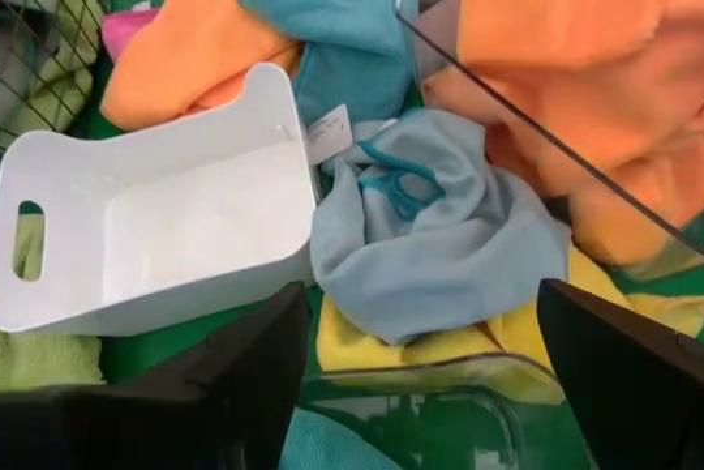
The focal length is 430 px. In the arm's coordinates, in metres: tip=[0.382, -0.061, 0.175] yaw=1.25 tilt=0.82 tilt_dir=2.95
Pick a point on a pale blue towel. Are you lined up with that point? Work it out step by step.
Pale blue towel: pixel (421, 248)
Where the gripper would land, going straight down: (438, 374)
Error right in the picture ≈ -0.004 m
Error up in the picture ≈ 0.052 m
Picture right, in the arm's axes = (cos(yaw), sin(yaw)) = (cos(1.25), sin(1.25)) = (0.315, 0.949)
Picture up, in the arm's axes = (-sin(yaw), cos(yaw)) = (-0.949, 0.315)
Move = error right × picture right + error up × picture up = -0.004 × (0.315, 0.949) + 0.052 × (-0.949, 0.315) = (-0.051, 0.013) m
New position = tip + move = (0.382, -0.061) + (-0.051, 0.013) = (0.331, -0.048) m
Length of the move = √((-0.051)² + 0.013²) = 0.053 m
Lined up (within 0.02 m)? 0.053 ≥ 0.02, so no
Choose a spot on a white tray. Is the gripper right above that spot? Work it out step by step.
White tray: pixel (149, 229)
Where the gripper would land, going straight down: (438, 374)
Error right in the picture ≈ -0.217 m
Error up in the picture ≈ 0.118 m
Picture right, in the arm's axes = (cos(yaw), sin(yaw)) = (cos(1.25), sin(1.25)) = (0.315, 0.949)
Picture up, in the arm's axes = (-sin(yaw), cos(yaw)) = (-0.949, 0.315)
Move = error right × picture right + error up × picture up = -0.217 × (0.315, 0.949) + 0.118 × (-0.949, 0.315) = (-0.180, -0.169) m
New position = tip + move = (0.382, -0.061) + (-0.180, -0.169) = (0.202, -0.230) m
Length of the move = √((-0.180)² + (-0.169)²) = 0.247 m
Lined up (within 0.02 m)? 0.247 ≥ 0.02, so no
